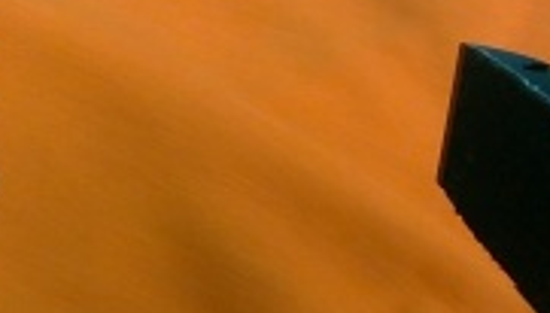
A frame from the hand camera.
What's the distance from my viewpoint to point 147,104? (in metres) 0.183
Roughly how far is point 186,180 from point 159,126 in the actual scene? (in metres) 0.018
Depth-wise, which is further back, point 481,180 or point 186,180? point 186,180
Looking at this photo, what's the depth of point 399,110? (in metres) 0.193
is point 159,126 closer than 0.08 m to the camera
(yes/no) No.
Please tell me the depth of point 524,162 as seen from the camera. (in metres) 0.100
